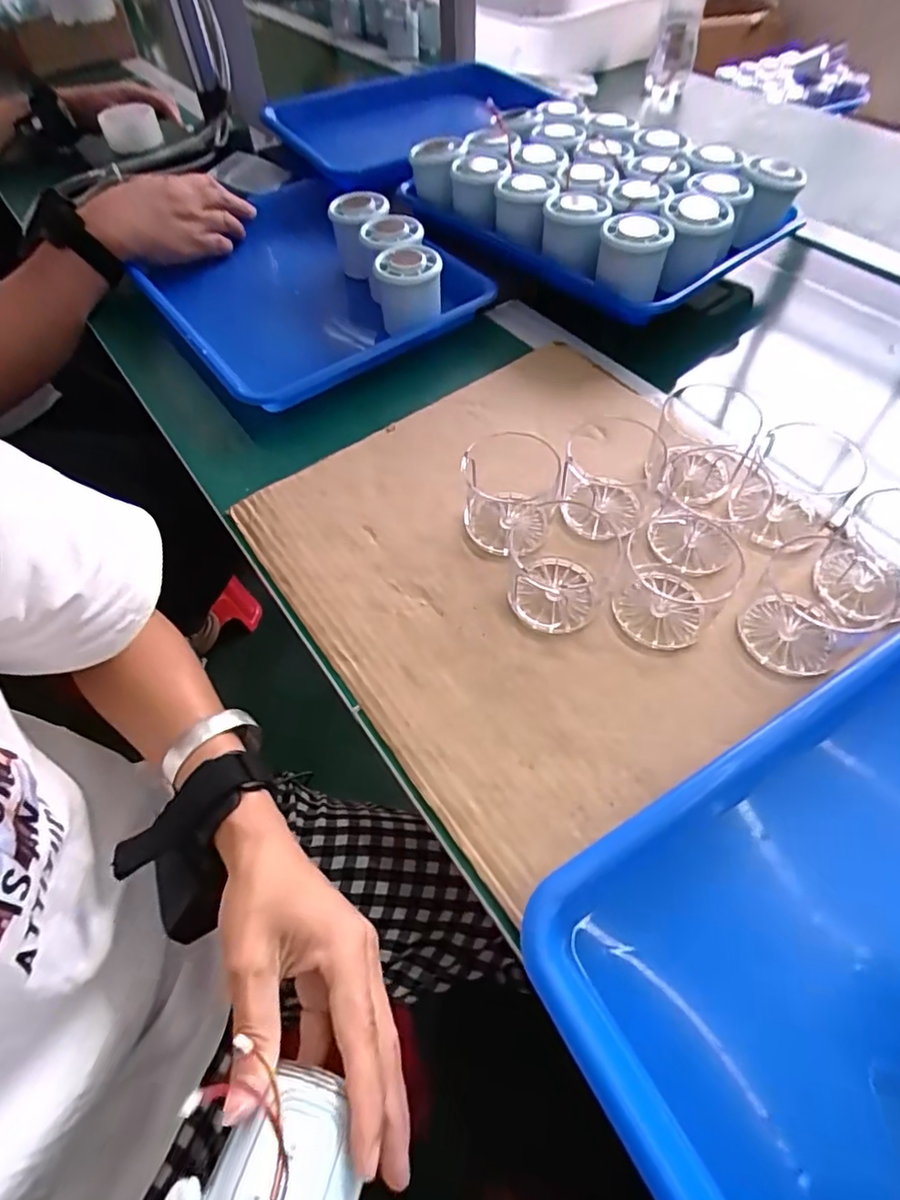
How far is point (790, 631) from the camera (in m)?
0.33
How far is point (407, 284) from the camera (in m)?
0.47
